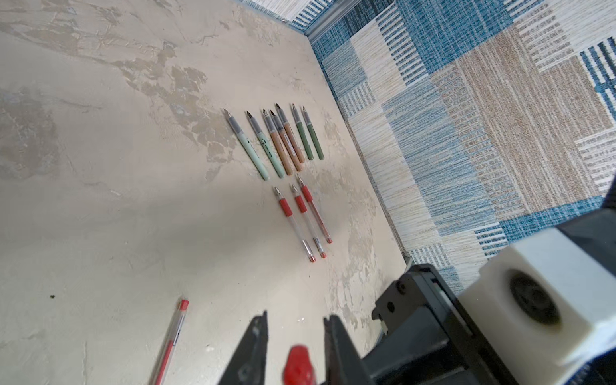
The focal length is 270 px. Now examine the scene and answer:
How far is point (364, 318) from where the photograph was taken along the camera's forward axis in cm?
53.7

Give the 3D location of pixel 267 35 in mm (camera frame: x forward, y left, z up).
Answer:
(607, 97, 345)

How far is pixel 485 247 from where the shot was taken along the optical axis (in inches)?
29.27

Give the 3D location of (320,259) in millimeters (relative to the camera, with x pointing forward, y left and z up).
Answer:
(486, -19, -110)

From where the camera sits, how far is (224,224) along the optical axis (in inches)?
13.78

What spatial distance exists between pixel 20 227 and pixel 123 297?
94mm

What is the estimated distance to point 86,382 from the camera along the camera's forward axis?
20.6 centimetres

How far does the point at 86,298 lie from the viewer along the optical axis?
0.22m

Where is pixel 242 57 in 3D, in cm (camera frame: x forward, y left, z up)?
(50.6, 12.9, 24.8)

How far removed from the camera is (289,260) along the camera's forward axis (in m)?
0.42

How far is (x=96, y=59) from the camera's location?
0.931ft

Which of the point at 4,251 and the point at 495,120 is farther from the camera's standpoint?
the point at 495,120

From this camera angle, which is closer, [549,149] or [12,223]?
[12,223]

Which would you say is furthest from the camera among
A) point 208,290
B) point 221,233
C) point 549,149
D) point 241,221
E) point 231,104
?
point 549,149

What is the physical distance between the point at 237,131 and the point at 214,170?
0.273 feet

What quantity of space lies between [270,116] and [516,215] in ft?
2.12

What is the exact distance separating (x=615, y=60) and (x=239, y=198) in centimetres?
77.3

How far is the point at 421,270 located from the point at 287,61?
59.2 cm

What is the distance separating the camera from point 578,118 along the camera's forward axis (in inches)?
23.46

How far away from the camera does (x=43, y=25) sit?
252 millimetres

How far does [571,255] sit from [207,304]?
30.1 centimetres

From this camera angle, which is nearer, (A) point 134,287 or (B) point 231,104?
(A) point 134,287

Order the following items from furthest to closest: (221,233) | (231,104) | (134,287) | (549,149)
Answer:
(549,149), (231,104), (221,233), (134,287)
